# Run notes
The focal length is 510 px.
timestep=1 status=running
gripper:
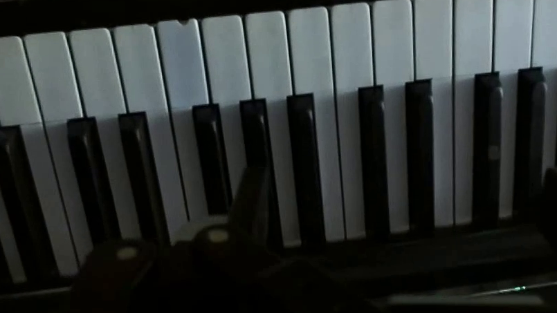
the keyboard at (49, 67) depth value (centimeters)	28.2
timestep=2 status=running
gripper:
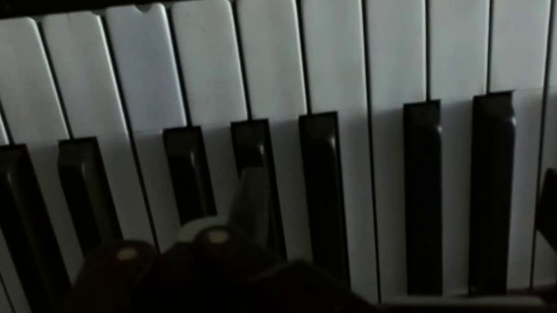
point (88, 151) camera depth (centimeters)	20.4
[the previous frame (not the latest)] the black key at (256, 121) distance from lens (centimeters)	29.0
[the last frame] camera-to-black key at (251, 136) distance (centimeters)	20.1
